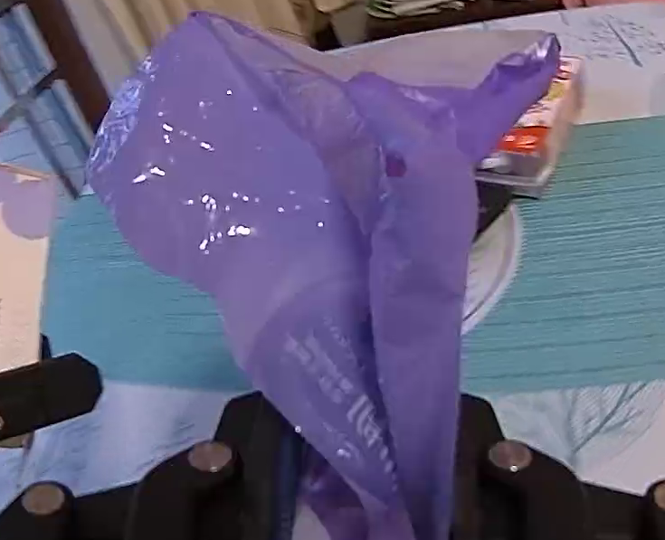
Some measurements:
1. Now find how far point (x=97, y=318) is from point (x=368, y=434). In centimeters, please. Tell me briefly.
Around 36.6 centimetres.
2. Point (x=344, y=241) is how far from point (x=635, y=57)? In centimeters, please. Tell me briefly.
Around 46.2 centimetres, point to point.
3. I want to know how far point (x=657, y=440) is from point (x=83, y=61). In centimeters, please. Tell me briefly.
About 93.2 centimetres.
